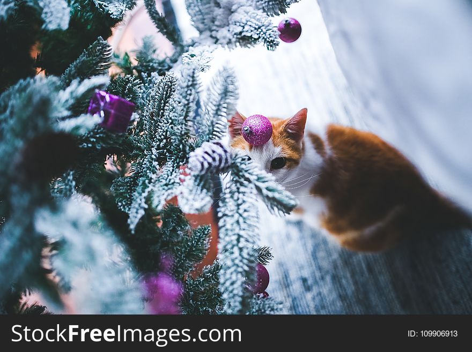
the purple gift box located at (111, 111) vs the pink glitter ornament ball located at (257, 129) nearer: the purple gift box
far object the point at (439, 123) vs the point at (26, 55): the point at (439, 123)
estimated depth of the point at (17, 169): 250 mm
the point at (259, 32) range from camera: 370 mm
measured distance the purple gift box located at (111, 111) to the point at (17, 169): 104 mm
